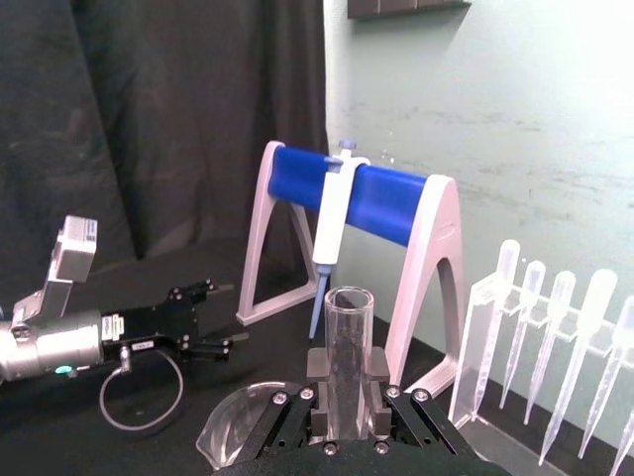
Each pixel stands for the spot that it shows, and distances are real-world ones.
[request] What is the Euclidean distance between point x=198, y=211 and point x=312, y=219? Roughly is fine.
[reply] roughly 29 centimetres
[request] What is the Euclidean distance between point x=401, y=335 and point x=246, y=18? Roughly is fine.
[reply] roughly 72 centimetres
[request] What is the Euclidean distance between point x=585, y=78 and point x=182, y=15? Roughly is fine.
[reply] roughly 70 centimetres
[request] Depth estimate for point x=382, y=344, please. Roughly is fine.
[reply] roughly 58 centimetres
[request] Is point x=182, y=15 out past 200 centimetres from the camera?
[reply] no
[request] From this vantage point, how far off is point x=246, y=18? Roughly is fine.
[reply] roughly 80 centimetres
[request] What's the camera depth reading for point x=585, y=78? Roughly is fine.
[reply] roughly 57 centimetres
